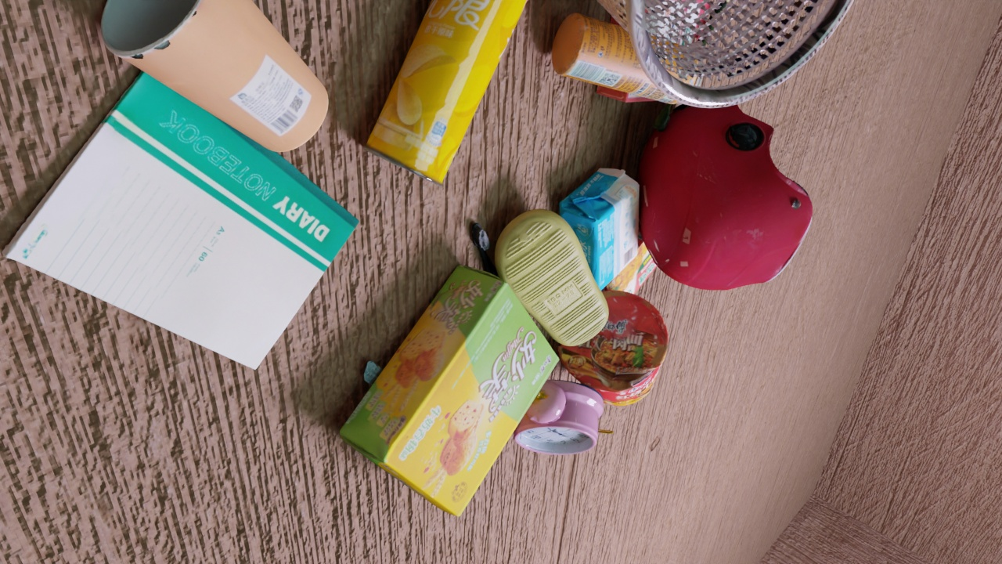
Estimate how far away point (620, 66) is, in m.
0.676
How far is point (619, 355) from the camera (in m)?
0.888
